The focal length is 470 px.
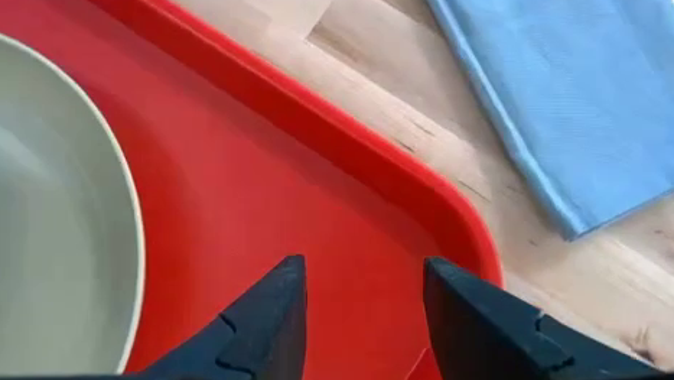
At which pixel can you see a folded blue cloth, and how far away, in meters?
[579,64], 0.250 meters

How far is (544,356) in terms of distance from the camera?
62mm

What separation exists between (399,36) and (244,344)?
228 mm

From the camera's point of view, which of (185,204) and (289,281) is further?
(185,204)

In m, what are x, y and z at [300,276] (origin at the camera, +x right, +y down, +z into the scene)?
(-0.007, 0.018, 0.095)

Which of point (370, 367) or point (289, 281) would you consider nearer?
point (289, 281)

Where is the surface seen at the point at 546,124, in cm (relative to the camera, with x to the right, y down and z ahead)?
(10.8, -3.4, 24.5)

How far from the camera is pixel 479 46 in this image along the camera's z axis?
0.25 meters

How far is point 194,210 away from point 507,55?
185 millimetres

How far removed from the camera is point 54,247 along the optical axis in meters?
0.24

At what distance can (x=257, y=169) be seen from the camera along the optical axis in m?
0.25

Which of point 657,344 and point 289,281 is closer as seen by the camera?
point 289,281

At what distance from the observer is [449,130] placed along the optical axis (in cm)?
25.4

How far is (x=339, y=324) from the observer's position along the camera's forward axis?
0.24 metres

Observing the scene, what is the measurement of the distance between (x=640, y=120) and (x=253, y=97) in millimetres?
201

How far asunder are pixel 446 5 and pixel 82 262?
236 mm

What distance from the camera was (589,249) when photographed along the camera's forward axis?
0.24 metres

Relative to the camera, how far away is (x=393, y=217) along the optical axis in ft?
0.81
